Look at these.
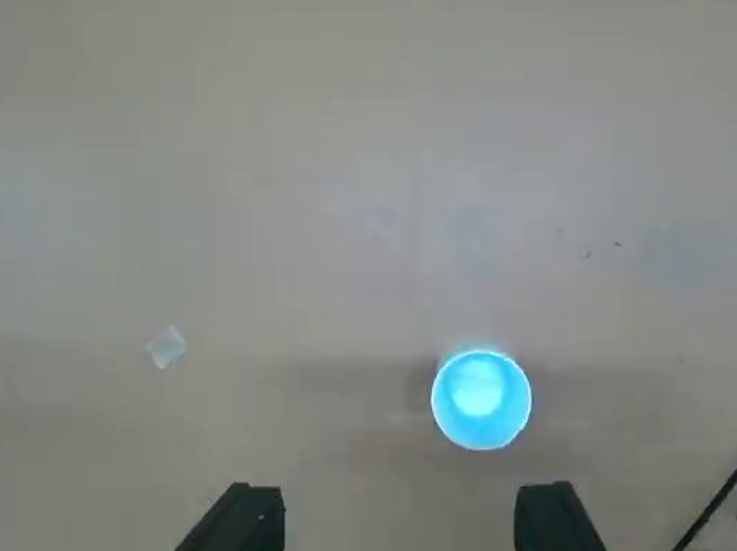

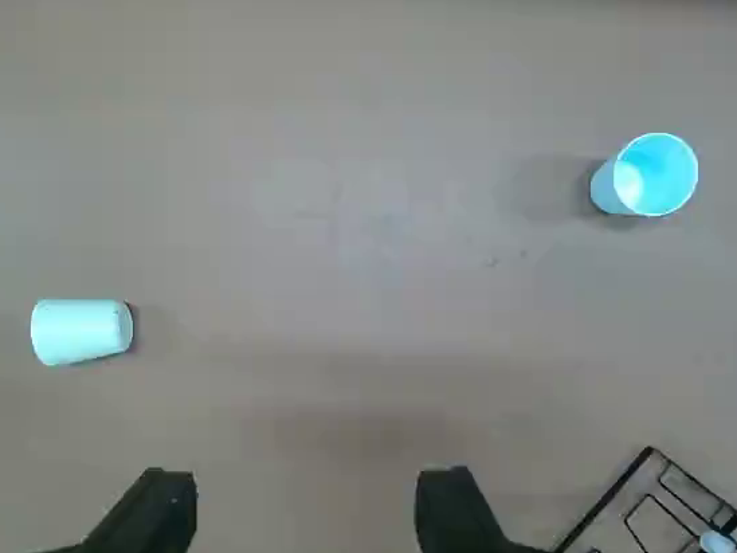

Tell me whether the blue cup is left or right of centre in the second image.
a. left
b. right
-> a. left
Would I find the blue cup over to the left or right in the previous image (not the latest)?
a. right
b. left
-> a. right
